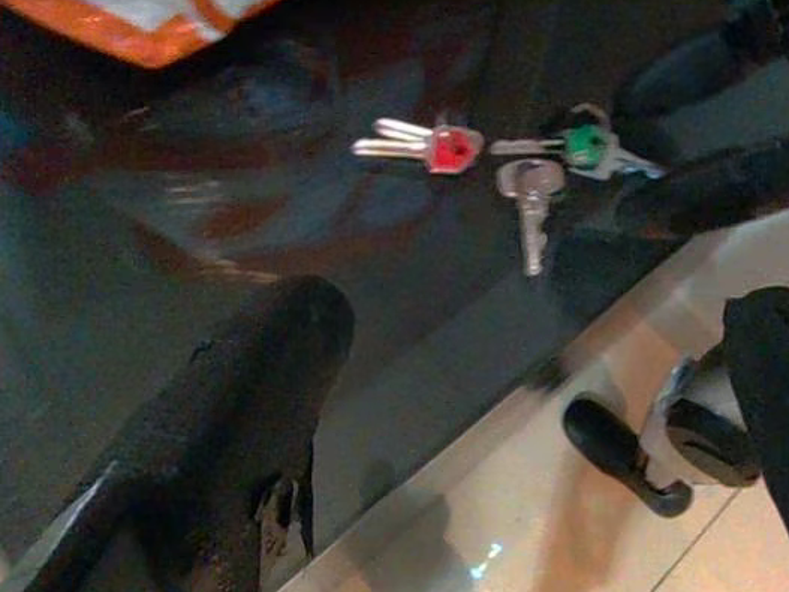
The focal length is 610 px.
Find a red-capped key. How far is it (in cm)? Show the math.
Pixel: (446, 149)
Edge pixels: (359, 140), (479, 154)
Apparent span = √((479 - 359)² + (154 - 140)²) = 121 px
Real span ≈ 5.1 cm
Depth = focal length × real span / apparent span = 610 × 5.1 / 121 = 25.7 cm
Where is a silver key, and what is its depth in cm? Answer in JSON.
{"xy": [530, 182], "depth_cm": 25.5}
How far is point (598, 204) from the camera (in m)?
0.261
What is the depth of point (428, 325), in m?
0.234
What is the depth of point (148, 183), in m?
0.244
